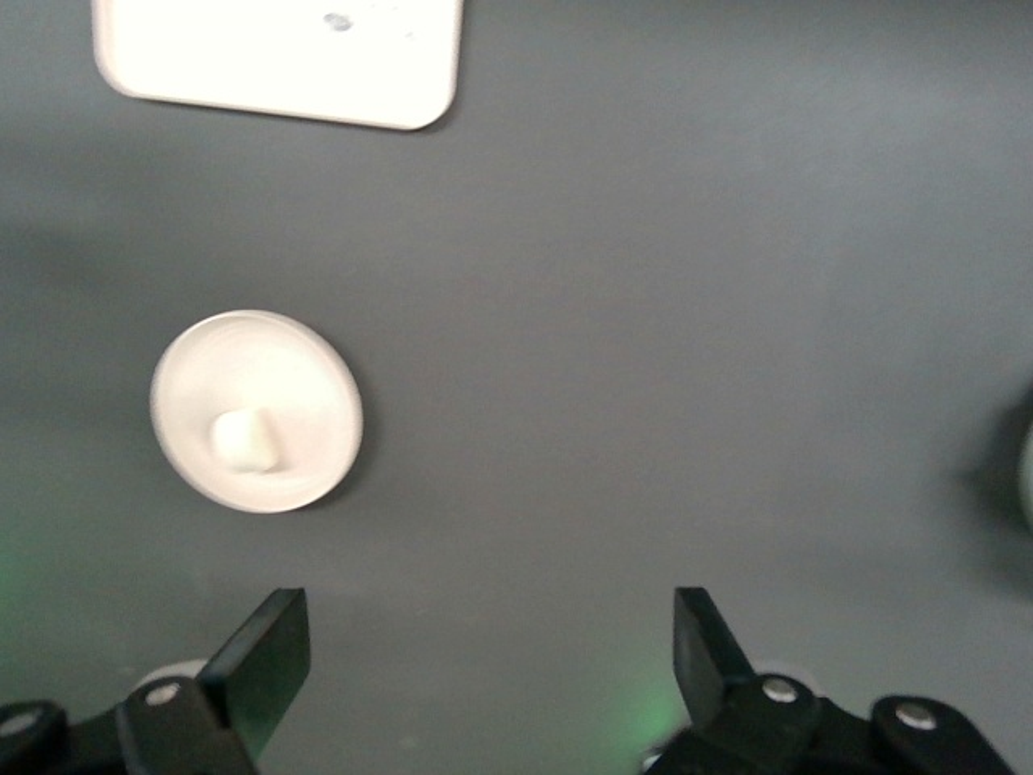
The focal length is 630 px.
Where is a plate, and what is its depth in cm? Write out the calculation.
Position in the image: (317, 388)
Opposite edges: (150, 411), (362, 411)
Apparent span = 362 - 150 = 212 px
Real span: about 20.7 cm
Distance from the camera = focal length * real span / apparent span = 630 * 20.7 / 212 = 61.5 cm
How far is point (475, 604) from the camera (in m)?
0.654
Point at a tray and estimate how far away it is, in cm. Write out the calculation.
Position in the image: (276, 58)
Opposite edges: (97, 65), (457, 65)
Apparent span = 457 - 97 = 360 px
Real span: about 31.7 cm
Distance from the camera = focal length * real span / apparent span = 630 * 31.7 / 360 = 55.5 cm
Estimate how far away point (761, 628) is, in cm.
64.9
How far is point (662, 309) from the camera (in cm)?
57.3
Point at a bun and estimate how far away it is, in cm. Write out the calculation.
Position in the image: (242, 438)
Opposite edges: (233, 413), (253, 472)
Apparent span = sqrt((253 - 233)^2 + (472 - 413)^2) = 62 px
Real span: about 6.0 cm
Distance from the camera = focal length * real span / apparent span = 630 * 6.0 / 62 = 61.0 cm
